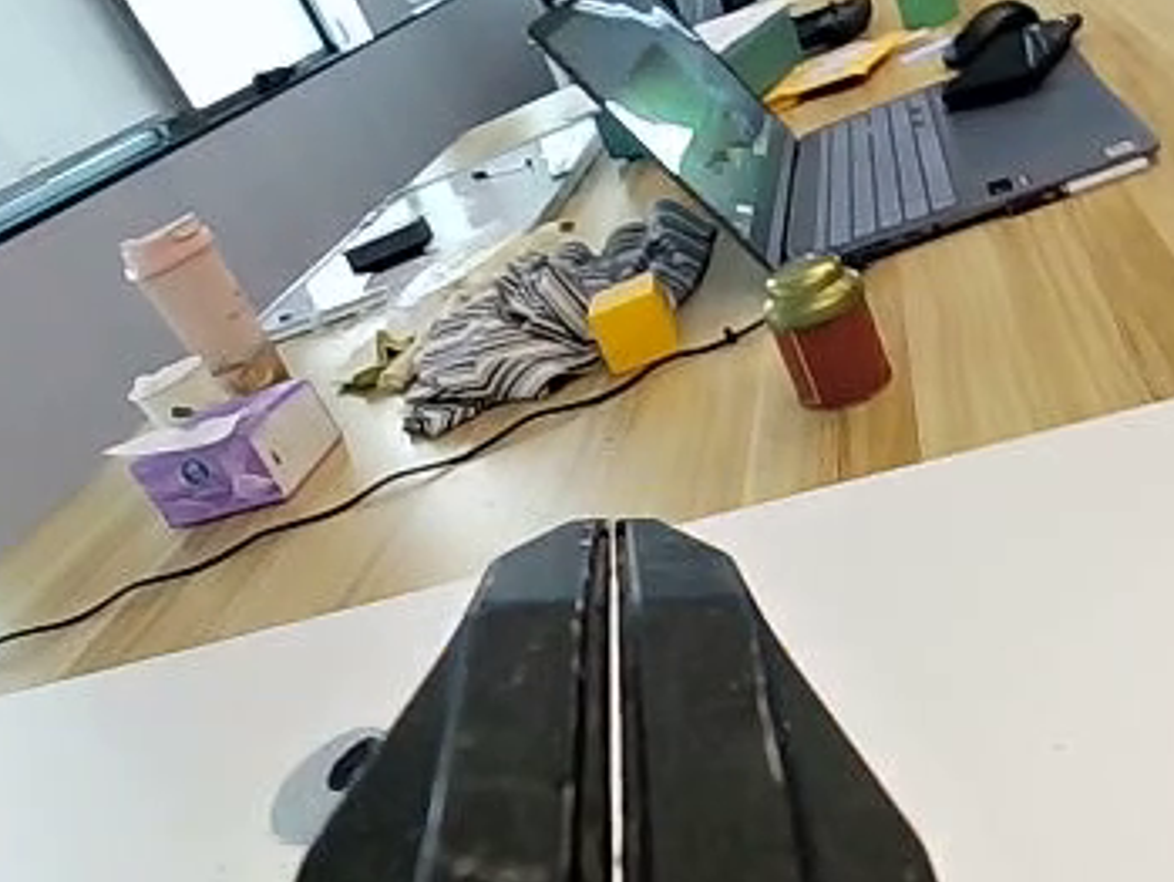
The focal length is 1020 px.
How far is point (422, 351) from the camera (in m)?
0.82
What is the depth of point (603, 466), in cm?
60.4
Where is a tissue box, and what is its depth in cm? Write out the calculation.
Position in the image: (243, 452)
Edge pixels: (147, 494), (331, 420)
Span in the image = √((331 - 147)² + (494 - 420)²) = 198 px
Physical span ≈ 15.4 cm
Depth = focal length × physical span / span in the image = 1020 × 15.4 / 198 = 79.3 cm
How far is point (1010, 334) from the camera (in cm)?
52.5
